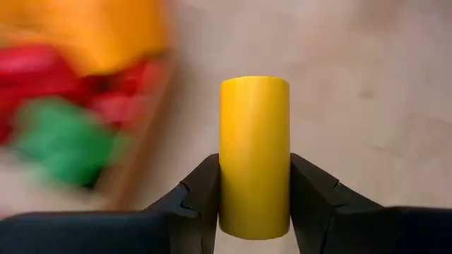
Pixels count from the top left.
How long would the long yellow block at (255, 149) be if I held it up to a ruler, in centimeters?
5.7
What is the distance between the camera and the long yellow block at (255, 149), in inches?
3.2
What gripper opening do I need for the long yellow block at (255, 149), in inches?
1.0
